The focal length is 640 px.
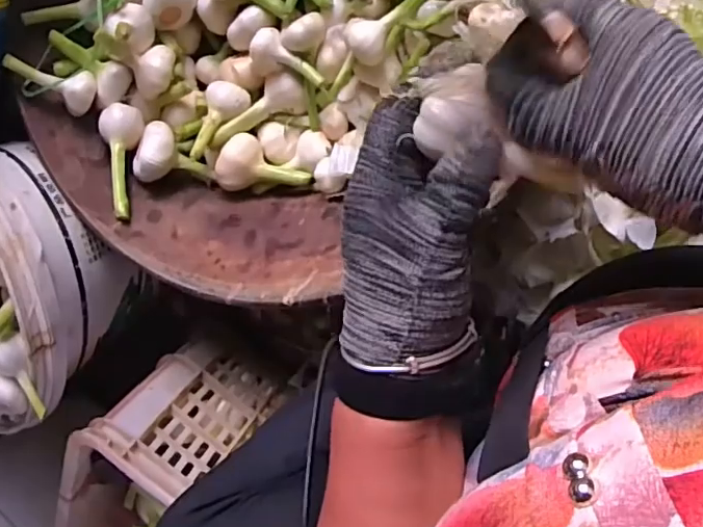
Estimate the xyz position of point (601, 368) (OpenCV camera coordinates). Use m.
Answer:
(0.111, 0.050, 0.274)

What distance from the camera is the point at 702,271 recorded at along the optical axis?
0.30 m

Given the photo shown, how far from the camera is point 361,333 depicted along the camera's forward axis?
0.29 meters

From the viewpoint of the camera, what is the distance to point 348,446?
31.2 centimetres

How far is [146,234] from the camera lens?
62.1cm

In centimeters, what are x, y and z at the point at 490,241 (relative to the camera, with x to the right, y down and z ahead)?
(13.0, -2.1, 58.7)

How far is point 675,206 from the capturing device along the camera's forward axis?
22.7cm

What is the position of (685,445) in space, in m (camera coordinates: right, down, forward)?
(0.104, 0.063, 0.183)

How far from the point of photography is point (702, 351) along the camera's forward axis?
9.60 inches

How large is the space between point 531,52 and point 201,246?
0.44 metres

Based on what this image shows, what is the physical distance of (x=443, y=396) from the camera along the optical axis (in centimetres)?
31.5

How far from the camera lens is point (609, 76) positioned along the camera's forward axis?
0.23 meters

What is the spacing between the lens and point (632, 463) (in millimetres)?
190
